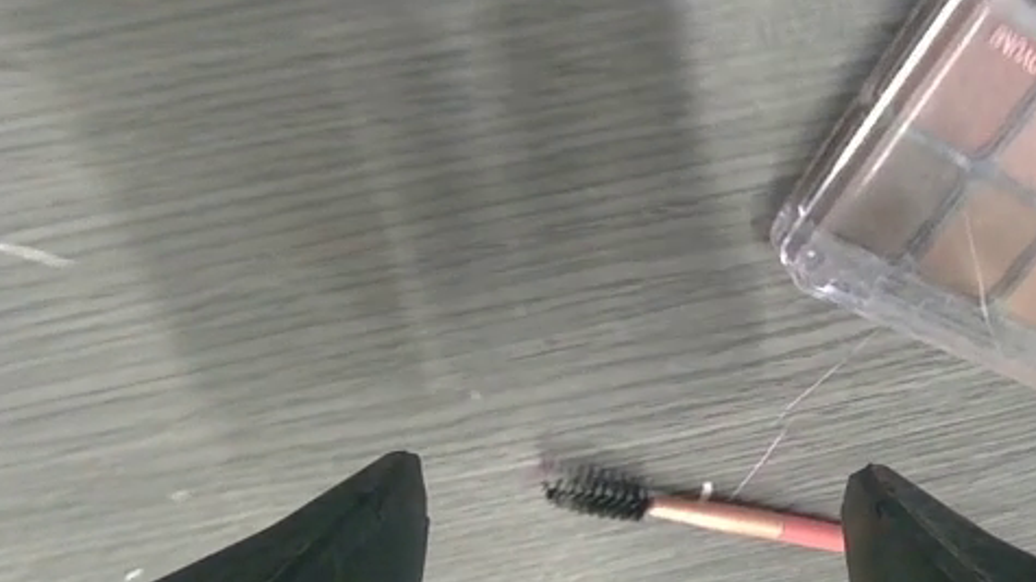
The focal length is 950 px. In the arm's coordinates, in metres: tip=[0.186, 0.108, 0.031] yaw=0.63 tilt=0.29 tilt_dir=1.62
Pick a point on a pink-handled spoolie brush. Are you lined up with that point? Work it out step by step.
Pink-handled spoolie brush: at (589, 489)
Going straight down, the gripper lands at: (610, 386)
Gap right in the image ≈ -0.005 m
Gap up in the image ≈ -0.024 m
Image right, in the arm's axes = (cos(yaw), sin(yaw)) = (cos(0.63), sin(0.63)) = (0.808, 0.589)
Image up, in the arm's axes = (-sin(yaw), cos(yaw)) = (-0.589, 0.808)
Move = gap right × image right + gap up × image up = -0.005 × (0.808, 0.589) + (-0.024) × (-0.589, 0.808) = (0.010, -0.022) m
Goal = tip + move = (0.186, 0.108) + (0.010, -0.022) = (0.196, 0.086) m
Length of the move = √(0.010² + (-0.022)²) = 0.024 m
Lined up (within 0.02 m)? 0.024 ≥ 0.02, so no
